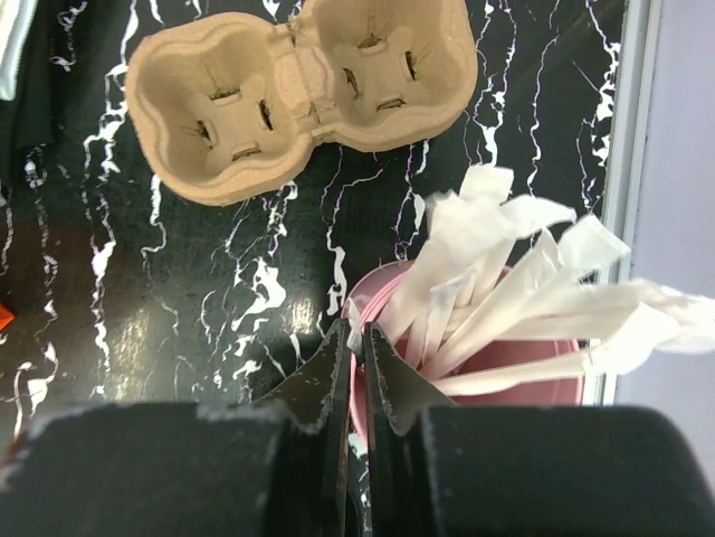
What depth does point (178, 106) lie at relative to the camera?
0.28m

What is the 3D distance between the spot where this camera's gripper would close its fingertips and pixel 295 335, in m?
0.20

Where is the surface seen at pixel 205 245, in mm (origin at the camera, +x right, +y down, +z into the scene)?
(-119, -21, 331)

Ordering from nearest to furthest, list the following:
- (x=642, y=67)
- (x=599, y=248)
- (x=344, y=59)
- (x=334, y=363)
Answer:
(x=334, y=363)
(x=599, y=248)
(x=344, y=59)
(x=642, y=67)

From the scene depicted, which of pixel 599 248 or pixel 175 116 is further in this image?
pixel 175 116

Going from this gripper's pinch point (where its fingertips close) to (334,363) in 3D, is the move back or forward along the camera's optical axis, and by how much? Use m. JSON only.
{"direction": "back", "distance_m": 0.043}

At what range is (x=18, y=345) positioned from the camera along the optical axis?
324 millimetres

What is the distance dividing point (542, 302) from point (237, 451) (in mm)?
143

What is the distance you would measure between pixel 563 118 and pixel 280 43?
22.5cm

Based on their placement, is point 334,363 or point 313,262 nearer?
point 334,363

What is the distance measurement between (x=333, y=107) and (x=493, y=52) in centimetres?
15.7

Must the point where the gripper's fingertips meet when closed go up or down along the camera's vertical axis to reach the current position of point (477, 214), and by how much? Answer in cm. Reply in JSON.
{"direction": "up", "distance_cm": 3.8}

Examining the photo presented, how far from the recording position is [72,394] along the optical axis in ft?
1.07

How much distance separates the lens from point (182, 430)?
33 millimetres

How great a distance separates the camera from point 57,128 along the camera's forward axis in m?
0.32

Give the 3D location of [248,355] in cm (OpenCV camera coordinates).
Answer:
(-8.7, 6.3, 33.6)

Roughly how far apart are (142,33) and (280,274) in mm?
208

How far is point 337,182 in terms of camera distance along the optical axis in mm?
336

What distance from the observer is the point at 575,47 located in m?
0.35

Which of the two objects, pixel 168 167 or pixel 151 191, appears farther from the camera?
pixel 151 191

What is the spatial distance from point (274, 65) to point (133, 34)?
0.14 meters

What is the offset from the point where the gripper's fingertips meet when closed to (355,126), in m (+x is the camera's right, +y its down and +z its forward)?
(-0.002, -0.111, 0.124)

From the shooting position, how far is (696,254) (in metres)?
0.32

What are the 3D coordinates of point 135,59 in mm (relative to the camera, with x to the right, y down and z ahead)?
(-136, -129, 261)

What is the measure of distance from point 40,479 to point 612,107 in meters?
0.42

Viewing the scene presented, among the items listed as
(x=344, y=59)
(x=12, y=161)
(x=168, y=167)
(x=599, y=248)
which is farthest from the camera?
(x=12, y=161)

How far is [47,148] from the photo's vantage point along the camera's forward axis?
1.054 feet
